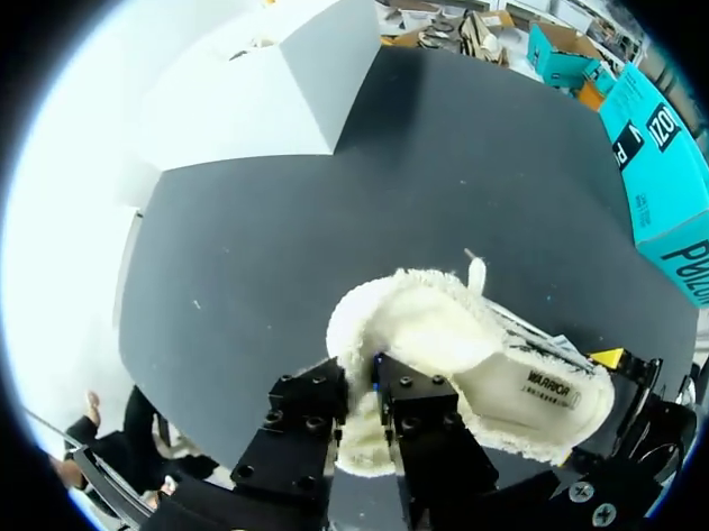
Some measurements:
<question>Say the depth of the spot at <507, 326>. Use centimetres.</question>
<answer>16.0 cm or so.</answer>
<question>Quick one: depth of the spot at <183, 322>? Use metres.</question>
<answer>It's roughly 0.236 m from the lens.</answer>
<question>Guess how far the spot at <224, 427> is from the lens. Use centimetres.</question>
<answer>It's roughly 19.9 cm from the lens.</answer>
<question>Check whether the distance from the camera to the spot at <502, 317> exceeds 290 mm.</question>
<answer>Nope.</answer>
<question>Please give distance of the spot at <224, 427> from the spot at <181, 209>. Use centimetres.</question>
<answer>Just about 30.2 cm.</answer>
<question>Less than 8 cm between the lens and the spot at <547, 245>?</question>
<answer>Nope.</answer>
